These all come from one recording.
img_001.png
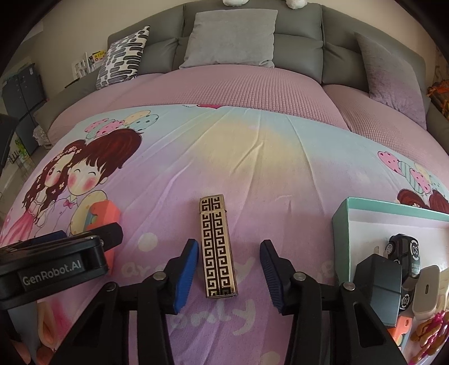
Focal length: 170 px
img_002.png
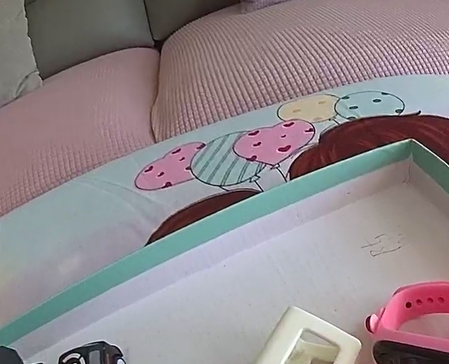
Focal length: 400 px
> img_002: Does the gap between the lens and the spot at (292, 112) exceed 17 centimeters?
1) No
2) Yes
2
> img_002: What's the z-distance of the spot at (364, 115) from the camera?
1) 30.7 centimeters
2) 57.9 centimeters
1
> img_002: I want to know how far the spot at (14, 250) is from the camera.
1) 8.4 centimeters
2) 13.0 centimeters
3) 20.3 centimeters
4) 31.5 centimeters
4
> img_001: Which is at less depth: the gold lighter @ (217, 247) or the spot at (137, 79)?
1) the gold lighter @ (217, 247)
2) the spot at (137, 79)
1
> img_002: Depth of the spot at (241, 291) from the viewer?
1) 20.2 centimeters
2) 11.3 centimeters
1
